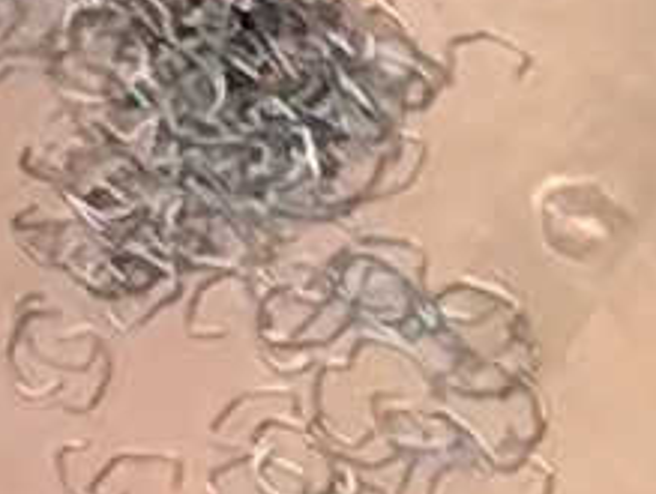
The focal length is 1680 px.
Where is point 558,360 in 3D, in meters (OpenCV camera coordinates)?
(0.079, 0.039, 0.575)

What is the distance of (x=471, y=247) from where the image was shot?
1.963 feet

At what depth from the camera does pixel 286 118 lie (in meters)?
0.62

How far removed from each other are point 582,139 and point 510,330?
8.5cm

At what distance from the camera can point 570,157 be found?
0.62 m

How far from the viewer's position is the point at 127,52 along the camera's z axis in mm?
637

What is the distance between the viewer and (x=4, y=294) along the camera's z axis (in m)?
0.59

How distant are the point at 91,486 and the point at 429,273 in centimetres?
13.7

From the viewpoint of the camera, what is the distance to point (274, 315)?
0.59 meters

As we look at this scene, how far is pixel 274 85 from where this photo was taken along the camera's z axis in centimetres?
62.6

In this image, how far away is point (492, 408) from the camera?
568mm

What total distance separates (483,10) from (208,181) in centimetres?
13.5

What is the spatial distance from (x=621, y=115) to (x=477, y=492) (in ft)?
0.53

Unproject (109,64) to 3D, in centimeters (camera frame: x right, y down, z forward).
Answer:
(-8.2, -6.9, 63.8)

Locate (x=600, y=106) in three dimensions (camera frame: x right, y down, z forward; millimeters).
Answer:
(102, -53, 627)

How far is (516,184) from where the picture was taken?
2.005 feet
